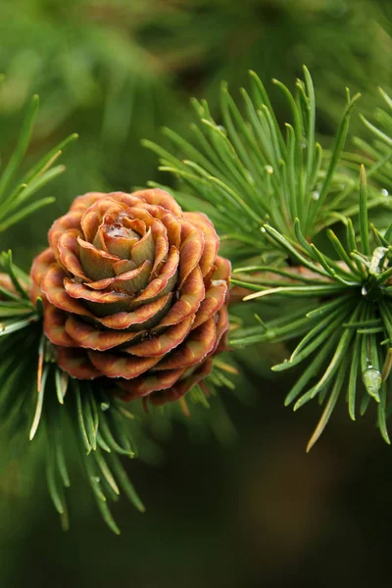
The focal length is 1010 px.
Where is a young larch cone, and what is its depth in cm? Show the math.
Pixel: (133, 293)
Edges: (88, 193), (180, 395)
Apparent span = √((180 − 88)² + (395 − 193)²) = 222 px
Physical span ≈ 2.8 cm
Distance from the camera = focal length × physical span / apparent span = 1010 × 2.8 / 222 = 12.7 cm
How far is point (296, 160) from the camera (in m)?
0.141
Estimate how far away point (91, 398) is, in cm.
13.4
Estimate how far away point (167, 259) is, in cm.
12.7
